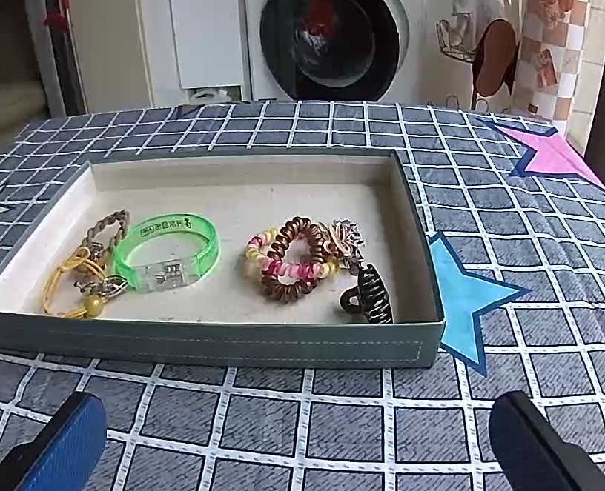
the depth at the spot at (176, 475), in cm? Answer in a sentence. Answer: The spot at (176, 475) is at a depth of 19.2 centimeters.
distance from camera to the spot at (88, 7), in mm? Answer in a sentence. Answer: The distance between the lens and the spot at (88, 7) is 1074 millimeters.
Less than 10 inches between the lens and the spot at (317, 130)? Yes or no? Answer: No.
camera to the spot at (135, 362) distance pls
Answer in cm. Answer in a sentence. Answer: The z-distance from the camera to the spot at (135, 362) is 25.1 centimeters.
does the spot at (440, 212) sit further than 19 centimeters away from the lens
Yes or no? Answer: Yes.
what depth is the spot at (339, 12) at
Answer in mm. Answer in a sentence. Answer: The distance between the lens and the spot at (339, 12) is 1255 millimeters.
